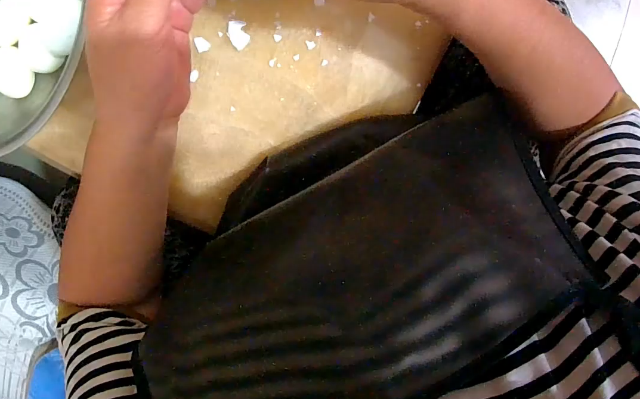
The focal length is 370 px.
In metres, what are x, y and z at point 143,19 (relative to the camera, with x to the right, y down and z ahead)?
(-0.085, -0.089, 0.151)

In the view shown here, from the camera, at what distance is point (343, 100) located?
323mm

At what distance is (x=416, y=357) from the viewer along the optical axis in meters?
0.180

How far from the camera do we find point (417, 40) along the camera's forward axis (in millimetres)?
308

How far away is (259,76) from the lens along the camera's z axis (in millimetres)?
299

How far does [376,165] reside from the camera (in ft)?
0.797

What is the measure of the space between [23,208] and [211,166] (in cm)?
51.7

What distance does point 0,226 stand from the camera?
1.590 ft

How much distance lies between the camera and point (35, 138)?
0.280 metres

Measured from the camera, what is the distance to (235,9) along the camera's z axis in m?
0.265

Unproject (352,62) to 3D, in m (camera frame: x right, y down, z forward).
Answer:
(0.032, -0.118, 0.308)

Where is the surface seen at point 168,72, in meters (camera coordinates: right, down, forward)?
(-0.083, -0.071, 0.184)

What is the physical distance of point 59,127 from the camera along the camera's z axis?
28.7cm
